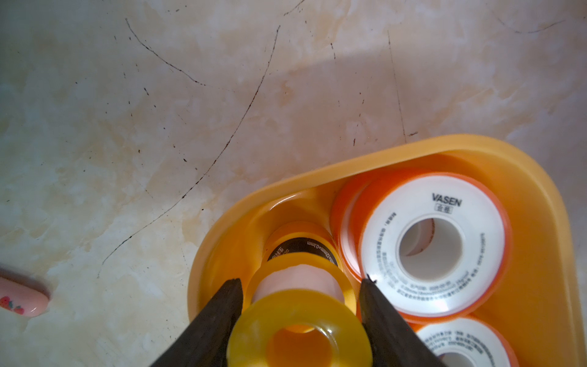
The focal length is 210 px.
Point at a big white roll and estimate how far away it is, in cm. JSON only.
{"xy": [384, 241], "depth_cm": 10.0}
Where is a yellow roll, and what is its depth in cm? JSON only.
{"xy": [295, 306], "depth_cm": 6.7}
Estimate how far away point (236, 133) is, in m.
0.139
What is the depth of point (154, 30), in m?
0.131
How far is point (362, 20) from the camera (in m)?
0.132
